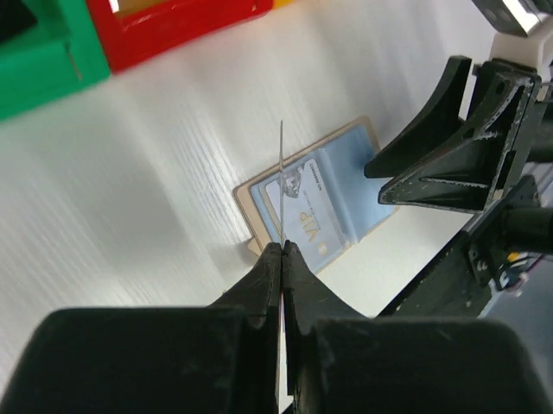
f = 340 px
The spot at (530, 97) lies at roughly 21.4cm from the camera.
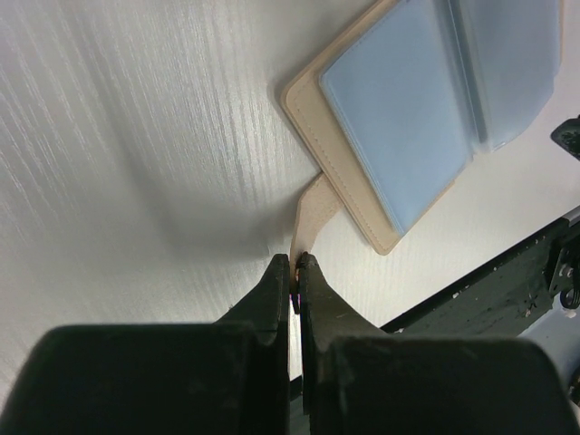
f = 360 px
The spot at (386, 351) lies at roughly 3.2cm from the camera.
